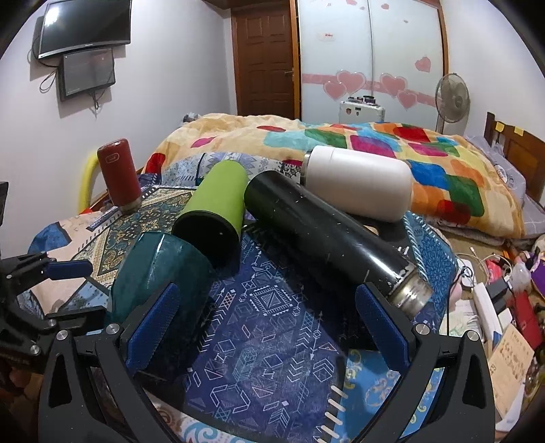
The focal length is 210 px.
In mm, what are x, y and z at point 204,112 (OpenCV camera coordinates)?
(-678, -1241, 1994)

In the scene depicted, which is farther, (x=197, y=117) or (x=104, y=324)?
(x=197, y=117)

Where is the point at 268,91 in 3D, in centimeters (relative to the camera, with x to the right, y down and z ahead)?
(2.5, -170.8, 228.2)

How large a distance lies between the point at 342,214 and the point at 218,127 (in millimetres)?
754

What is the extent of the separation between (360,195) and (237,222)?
0.467 ft

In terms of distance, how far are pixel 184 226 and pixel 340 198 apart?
17.5 centimetres

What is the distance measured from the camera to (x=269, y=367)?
119 millimetres

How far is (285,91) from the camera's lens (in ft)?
7.283

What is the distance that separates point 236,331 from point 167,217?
0.695 ft

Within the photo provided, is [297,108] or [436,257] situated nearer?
[436,257]

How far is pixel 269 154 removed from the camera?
518 millimetres

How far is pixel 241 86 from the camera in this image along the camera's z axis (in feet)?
7.635

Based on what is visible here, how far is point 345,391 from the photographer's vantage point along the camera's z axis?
9.9cm

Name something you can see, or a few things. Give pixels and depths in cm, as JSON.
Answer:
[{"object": "colourful quilt", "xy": [375, 143], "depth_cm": 62.7}, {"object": "teal cup", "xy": [211, 208], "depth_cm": 17.5}, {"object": "black flask", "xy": [327, 235], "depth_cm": 14.6}, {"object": "white flask", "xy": [358, 181], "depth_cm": 22.0}]

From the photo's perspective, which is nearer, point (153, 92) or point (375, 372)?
point (375, 372)

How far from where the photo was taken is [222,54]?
6.538 ft

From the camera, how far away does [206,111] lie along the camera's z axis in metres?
2.030

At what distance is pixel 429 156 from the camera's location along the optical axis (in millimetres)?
568
